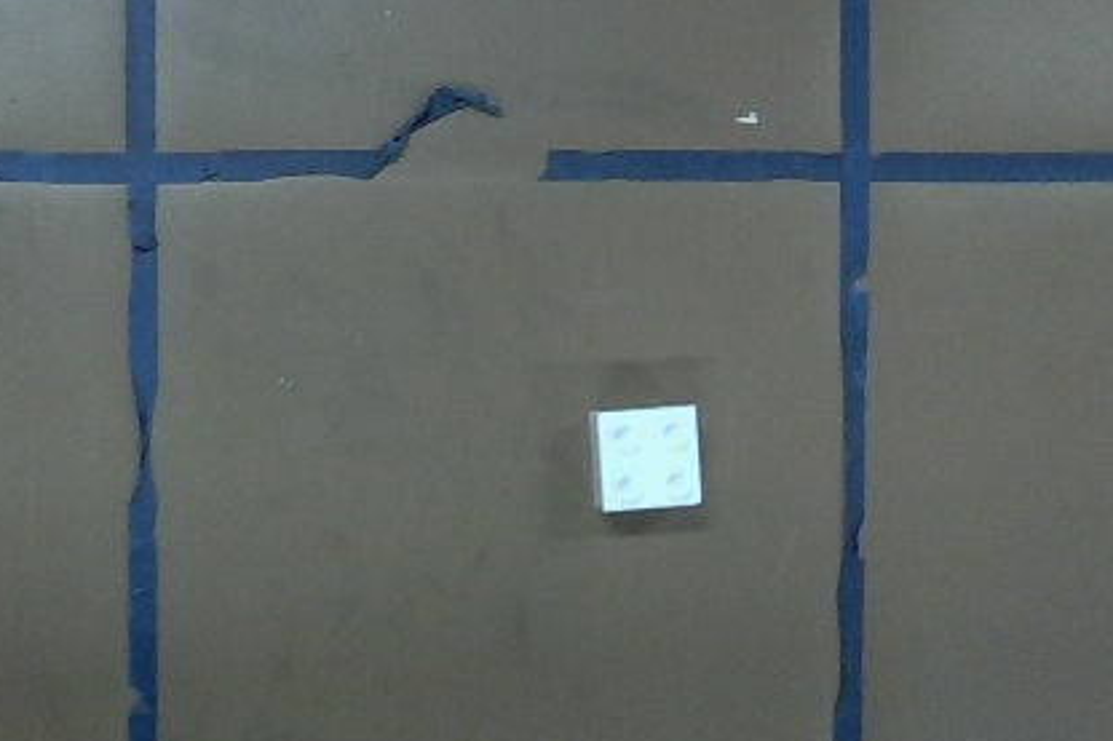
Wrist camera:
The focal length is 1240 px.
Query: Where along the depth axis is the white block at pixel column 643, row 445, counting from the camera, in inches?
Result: roughly 15.6 in
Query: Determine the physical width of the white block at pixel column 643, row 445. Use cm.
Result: roughly 3.3 cm
